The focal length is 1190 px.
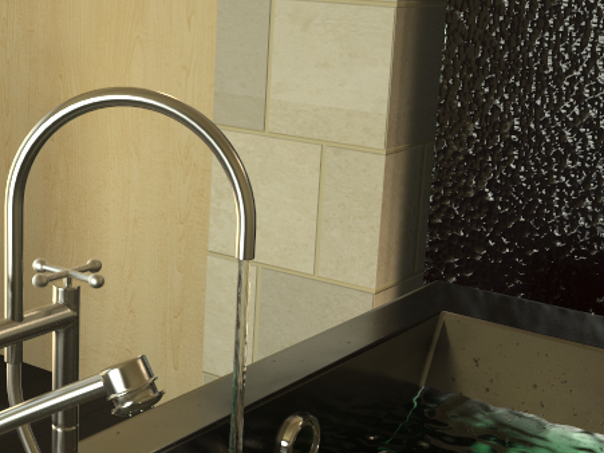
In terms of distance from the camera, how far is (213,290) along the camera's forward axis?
9.41ft

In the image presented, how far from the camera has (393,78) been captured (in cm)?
252

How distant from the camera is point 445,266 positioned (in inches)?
99.9

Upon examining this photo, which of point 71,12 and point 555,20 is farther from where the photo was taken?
point 71,12

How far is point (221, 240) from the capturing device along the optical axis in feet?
9.28

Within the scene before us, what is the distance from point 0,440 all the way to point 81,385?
2.19 metres

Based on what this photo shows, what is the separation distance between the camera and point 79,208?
3.51m

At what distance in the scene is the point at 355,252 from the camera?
2632 millimetres

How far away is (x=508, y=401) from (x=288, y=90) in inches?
38.8

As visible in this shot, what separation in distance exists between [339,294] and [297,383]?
1.00 metres

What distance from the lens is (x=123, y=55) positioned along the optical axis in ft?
10.9

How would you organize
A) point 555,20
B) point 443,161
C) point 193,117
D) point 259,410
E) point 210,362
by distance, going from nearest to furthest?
1. point 193,117
2. point 259,410
3. point 555,20
4. point 443,161
5. point 210,362

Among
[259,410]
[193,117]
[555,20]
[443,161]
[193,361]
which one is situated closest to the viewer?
[193,117]

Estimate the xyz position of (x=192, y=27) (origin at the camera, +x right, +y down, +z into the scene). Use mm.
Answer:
(-295, -534, 3174)

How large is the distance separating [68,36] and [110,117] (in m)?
0.27

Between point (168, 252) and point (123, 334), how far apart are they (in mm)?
324

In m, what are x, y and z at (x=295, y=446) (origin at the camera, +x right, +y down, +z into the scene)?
(-0.01, 0.31, 1.68)

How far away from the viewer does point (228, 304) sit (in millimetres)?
2849

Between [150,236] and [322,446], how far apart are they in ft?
5.64

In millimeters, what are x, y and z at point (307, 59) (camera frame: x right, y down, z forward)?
(10, -366, 2615)

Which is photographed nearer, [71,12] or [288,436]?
[288,436]

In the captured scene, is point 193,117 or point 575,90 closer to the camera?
point 193,117

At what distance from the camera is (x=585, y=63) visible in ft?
7.56
